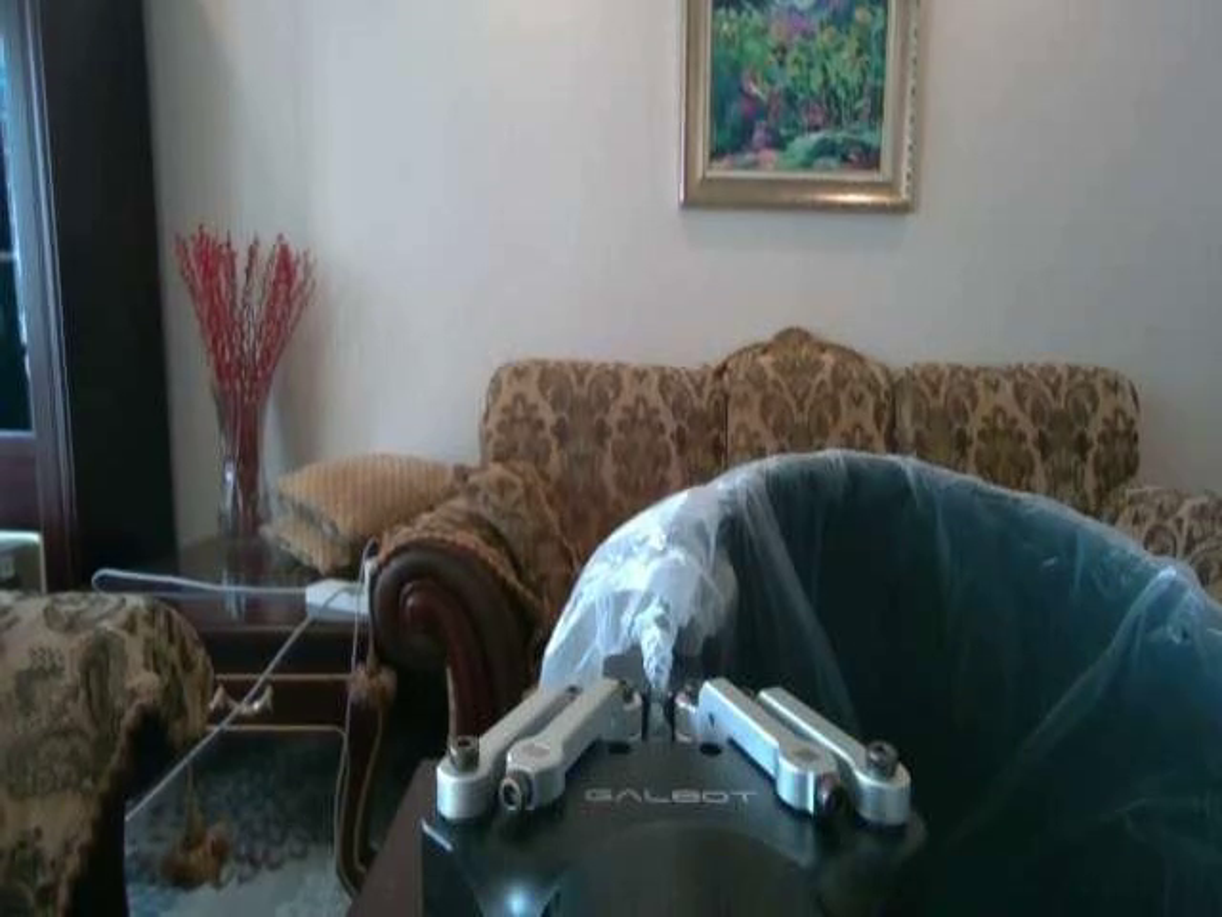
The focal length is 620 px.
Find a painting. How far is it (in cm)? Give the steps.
Location: (799, 86)
Opposite edges: (685, 102), (916, 105)
Span in pixels = √((916 − 685)² + (105 − 102)²) = 231 px
Actual span ≈ 80.0 cm
Distance = focal length × actual span / span in pixels = 620 × 80.0 / 231 = 214.7 cm
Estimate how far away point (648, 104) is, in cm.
215.3
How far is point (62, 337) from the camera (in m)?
1.771
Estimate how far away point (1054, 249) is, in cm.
218.9
